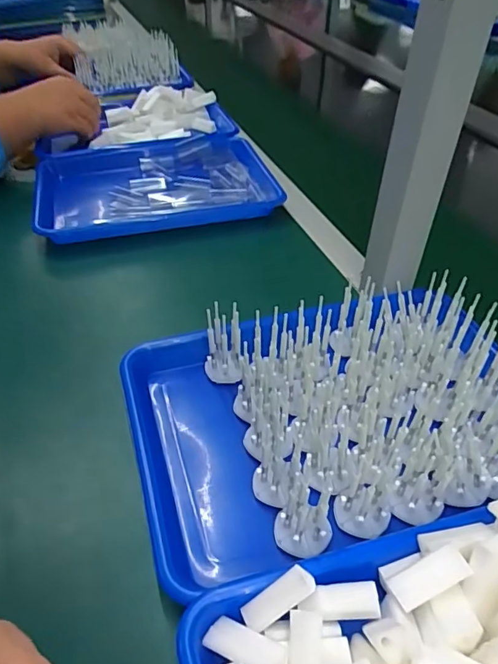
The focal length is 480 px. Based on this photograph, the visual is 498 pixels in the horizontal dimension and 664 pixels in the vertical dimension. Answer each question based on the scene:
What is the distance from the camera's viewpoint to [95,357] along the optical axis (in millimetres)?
512

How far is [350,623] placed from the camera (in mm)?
260

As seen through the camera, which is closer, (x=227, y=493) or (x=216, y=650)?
(x=216, y=650)

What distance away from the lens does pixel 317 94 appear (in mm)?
2523

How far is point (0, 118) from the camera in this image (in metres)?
0.844

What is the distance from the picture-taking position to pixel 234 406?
41.4 centimetres

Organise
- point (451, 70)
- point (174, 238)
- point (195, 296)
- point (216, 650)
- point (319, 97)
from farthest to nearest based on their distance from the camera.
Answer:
point (319, 97), point (174, 238), point (195, 296), point (451, 70), point (216, 650)

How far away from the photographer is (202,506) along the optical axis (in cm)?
35.1

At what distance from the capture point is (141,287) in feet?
1.956

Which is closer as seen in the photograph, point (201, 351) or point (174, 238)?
point (201, 351)

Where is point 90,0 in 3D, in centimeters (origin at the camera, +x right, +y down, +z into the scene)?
(-43.0, -86.9, 143.0)

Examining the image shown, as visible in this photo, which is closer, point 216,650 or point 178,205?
point 216,650

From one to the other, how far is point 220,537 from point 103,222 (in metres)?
0.462

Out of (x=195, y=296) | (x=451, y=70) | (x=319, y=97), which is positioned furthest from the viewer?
(x=319, y=97)

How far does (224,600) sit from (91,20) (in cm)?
151.3

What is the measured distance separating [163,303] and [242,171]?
29.1 centimetres

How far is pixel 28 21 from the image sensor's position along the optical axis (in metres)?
1.458

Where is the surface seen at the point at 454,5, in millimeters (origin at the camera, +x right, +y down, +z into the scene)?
(141, -222, 381)

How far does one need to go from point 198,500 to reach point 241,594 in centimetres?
9.7

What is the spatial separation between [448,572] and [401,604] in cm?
3.3

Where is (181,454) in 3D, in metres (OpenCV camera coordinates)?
(-0.056, 0.102, 0.386)

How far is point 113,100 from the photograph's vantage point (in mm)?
1019

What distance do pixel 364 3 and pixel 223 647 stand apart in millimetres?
2686
